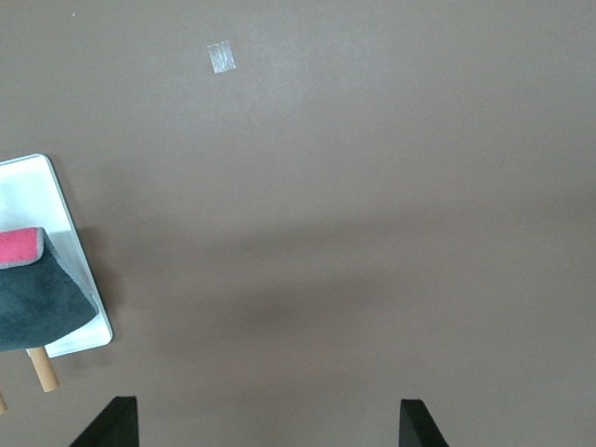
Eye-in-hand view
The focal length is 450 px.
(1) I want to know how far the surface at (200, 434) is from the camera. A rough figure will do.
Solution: about 575 mm
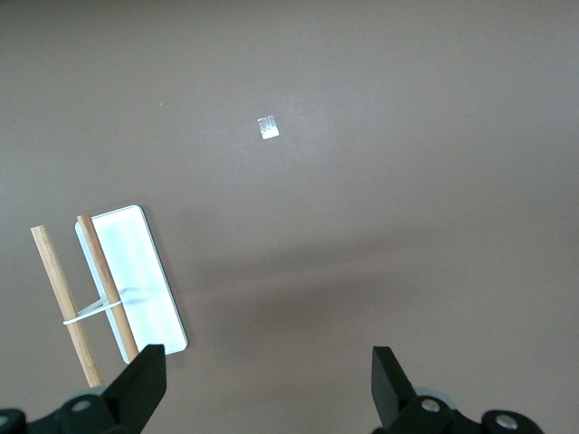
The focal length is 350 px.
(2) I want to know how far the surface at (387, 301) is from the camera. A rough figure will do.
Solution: about 540 mm
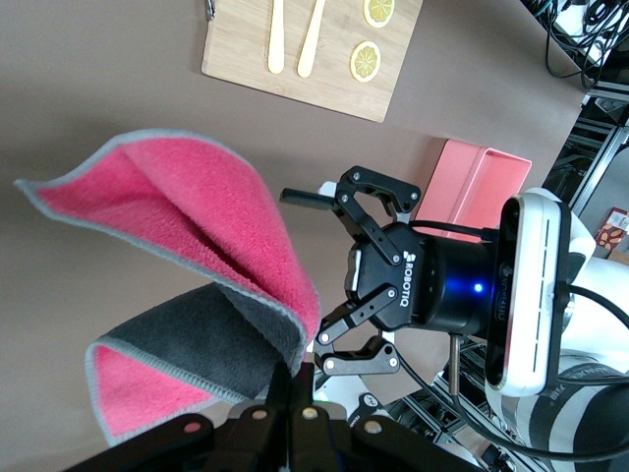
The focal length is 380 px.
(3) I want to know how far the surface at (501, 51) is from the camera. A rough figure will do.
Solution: about 832 mm
